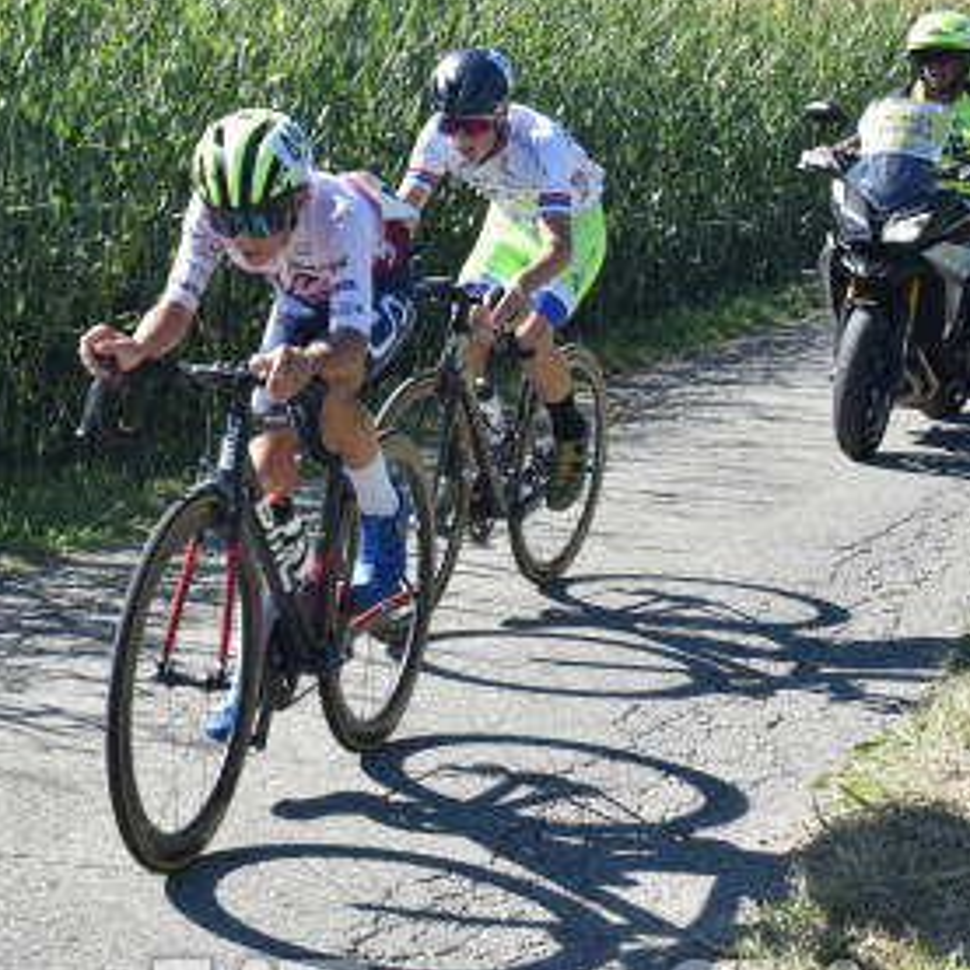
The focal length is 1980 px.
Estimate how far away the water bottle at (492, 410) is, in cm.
691.8
